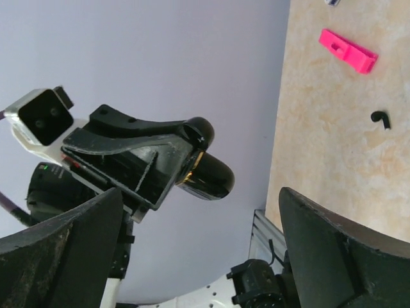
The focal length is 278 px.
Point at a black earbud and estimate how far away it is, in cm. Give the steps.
Location: (376, 116)
Edge pixels: (372, 112), (390, 123)
Apparent span = √((390 − 372)² + (123 − 112)²) = 21 px
True span ≈ 2.7 cm
Depth = focal length × true span / apparent span = 278 × 2.7 / 21 = 35.7 cm
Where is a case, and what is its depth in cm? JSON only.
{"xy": [209, 176], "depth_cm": 16.5}
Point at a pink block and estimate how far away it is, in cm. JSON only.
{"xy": [349, 50], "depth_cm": 43.5}
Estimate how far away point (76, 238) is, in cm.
9.3
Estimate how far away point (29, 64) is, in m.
0.625
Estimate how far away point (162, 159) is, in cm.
21.2
